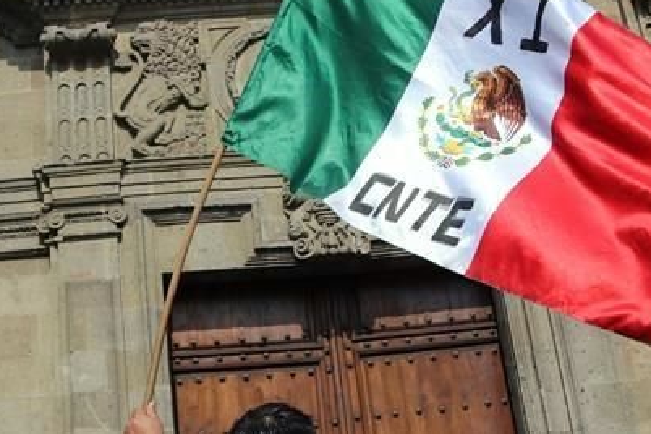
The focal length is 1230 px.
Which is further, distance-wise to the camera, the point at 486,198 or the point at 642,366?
the point at 642,366

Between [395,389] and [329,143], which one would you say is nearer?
[329,143]

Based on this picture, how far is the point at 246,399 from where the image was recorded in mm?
9618

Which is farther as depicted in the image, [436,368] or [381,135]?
[436,368]

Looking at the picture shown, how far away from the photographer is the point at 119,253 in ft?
31.4

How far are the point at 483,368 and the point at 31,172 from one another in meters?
3.97

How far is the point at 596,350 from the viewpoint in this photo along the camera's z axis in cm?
957

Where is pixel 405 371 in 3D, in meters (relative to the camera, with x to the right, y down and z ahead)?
(0.64, 1.23, 9.90)

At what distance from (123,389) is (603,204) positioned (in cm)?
432

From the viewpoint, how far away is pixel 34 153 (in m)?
10.1

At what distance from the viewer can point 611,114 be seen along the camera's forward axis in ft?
20.8

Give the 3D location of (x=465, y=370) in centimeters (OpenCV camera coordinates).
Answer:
(112, 122, 995)

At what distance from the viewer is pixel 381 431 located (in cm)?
965

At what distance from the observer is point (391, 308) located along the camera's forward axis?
1010 centimetres

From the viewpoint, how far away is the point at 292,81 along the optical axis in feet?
20.2

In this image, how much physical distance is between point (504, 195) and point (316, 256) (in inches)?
146

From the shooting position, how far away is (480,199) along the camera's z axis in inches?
241

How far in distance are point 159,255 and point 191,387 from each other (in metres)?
1.06

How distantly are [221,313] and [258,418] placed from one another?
659cm

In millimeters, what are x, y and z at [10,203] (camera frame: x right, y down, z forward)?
(-2507, -112, 9825)

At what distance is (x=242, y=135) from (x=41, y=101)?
15.4ft
